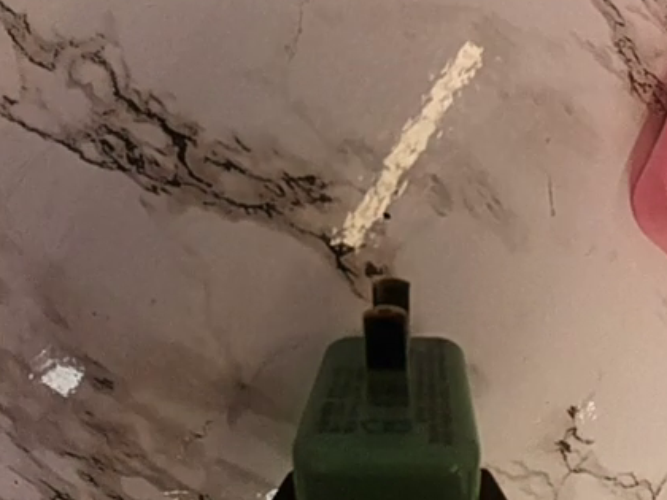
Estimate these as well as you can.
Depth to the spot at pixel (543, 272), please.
11.7 centimeters
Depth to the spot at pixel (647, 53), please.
11.4 centimeters
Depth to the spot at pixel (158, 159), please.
10.0 centimeters
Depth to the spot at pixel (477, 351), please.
11.6 centimeters
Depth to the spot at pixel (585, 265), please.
11.8 centimeters
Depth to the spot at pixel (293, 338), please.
10.9 centimeters
